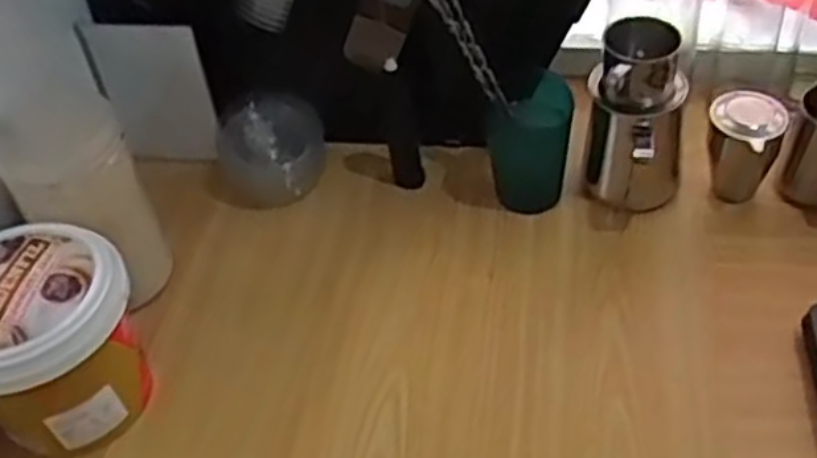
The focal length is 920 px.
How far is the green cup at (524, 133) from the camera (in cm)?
81.2
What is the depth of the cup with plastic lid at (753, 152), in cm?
79.8
